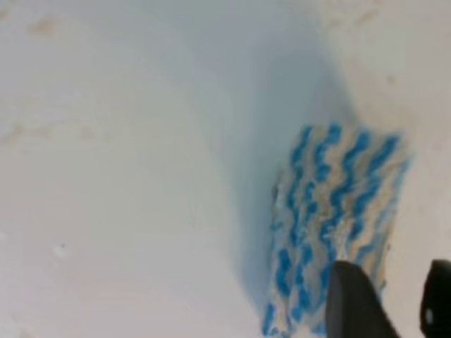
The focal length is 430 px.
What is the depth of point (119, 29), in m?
0.283
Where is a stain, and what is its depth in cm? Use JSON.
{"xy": [44, 28], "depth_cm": 28.5}
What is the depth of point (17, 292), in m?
0.271
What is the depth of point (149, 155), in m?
0.274
